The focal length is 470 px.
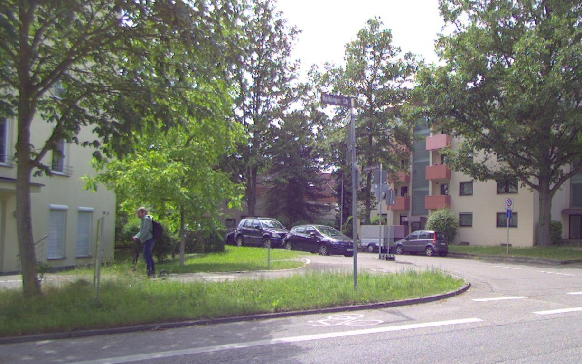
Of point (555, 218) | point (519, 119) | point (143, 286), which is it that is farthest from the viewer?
point (555, 218)

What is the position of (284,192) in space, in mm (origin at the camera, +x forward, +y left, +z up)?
(51648, 603, -1123)

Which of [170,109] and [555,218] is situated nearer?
[170,109]

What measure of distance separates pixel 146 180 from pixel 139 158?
62 centimetres

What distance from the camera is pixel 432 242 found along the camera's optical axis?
26949 mm

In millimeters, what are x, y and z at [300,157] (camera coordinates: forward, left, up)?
(46524, -1026, 2349)

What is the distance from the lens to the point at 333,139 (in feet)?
107

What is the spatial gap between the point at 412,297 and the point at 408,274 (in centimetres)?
161

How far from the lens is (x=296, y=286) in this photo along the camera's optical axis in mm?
9405

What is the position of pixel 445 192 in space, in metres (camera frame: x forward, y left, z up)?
(41.59, -14.12, -0.92)

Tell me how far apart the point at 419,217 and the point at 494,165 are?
913 centimetres

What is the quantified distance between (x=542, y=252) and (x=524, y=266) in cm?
656

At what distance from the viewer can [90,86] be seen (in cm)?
871

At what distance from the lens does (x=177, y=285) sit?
9.10 meters

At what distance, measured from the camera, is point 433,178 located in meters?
44.0

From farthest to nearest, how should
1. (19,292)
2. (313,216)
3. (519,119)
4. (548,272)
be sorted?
(313,216), (519,119), (548,272), (19,292)

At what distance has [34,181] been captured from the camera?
17.1 metres

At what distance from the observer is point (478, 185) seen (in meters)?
39.3

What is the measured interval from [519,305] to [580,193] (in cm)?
3548

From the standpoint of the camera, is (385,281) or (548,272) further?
(548,272)

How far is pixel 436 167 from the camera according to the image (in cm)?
4223

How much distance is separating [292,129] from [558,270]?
31.0 meters

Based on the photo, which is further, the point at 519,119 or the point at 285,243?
the point at 519,119
